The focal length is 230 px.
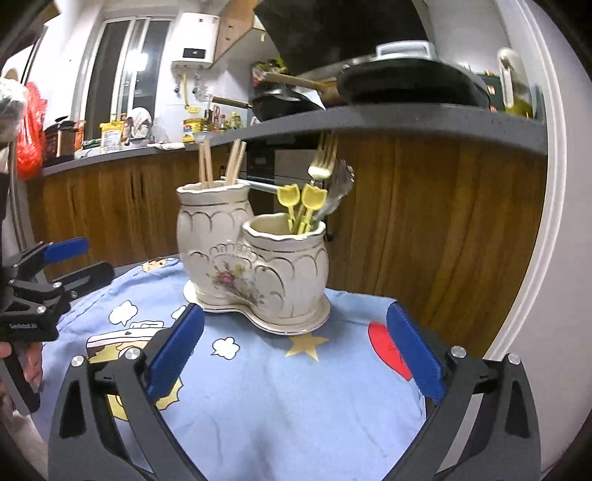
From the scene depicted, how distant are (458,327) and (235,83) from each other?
1.960m

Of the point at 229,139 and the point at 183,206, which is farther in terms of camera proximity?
the point at 229,139

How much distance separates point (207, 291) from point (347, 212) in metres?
0.324

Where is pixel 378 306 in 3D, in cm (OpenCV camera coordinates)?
(11.6, 8.5, 28.5)

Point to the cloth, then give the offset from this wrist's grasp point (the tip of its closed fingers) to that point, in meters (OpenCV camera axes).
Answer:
(277, 388), offset (-0.015, 0.090, 0.040)

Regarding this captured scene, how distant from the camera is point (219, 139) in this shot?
869 millimetres

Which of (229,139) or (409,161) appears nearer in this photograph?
(409,161)

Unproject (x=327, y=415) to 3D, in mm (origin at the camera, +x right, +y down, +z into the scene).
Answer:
(27, 138, 143)

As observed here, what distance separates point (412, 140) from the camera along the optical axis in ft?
1.012

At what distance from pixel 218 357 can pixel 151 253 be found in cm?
131.9

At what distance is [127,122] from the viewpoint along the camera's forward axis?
109.2 centimetres

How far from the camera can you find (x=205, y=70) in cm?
141.0

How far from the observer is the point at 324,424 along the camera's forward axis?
0.135 m

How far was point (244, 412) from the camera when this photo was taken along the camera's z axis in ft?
0.471

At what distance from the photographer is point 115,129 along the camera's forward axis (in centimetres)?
116.7

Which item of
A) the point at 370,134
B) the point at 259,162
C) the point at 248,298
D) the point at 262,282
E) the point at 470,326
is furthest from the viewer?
the point at 259,162

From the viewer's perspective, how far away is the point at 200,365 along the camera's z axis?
18.6cm

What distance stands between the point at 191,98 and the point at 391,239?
74.08 inches
